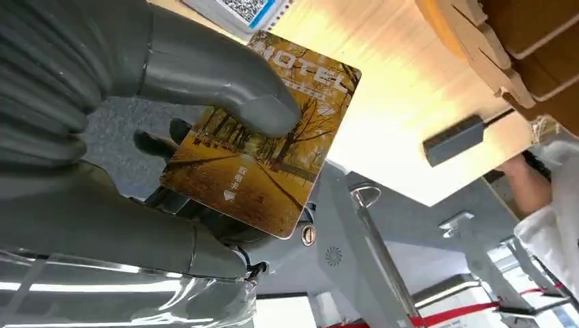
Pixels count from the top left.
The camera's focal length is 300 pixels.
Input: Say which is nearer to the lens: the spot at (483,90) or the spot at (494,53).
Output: the spot at (494,53)
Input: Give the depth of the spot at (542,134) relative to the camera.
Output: 16.7 inches
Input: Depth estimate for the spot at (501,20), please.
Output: 5.2 inches
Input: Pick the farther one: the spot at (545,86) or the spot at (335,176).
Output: the spot at (335,176)
